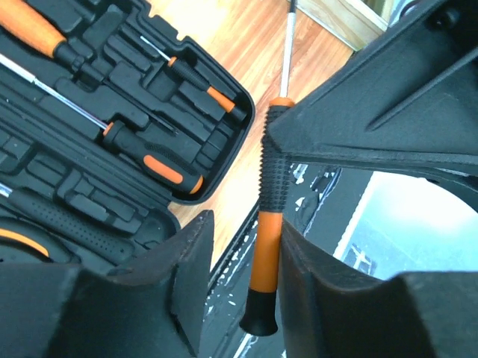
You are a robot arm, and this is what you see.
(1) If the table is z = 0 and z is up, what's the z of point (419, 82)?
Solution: It's 24.1 cm up.
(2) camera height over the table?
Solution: The camera is at 30.7 cm.
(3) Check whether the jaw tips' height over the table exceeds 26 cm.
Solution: No.
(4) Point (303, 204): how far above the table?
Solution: It's 0.0 cm up.
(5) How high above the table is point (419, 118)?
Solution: It's 24.0 cm up.
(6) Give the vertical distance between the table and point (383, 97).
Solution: Its height is 23.5 cm.
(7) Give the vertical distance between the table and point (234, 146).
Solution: Its height is 2.8 cm.
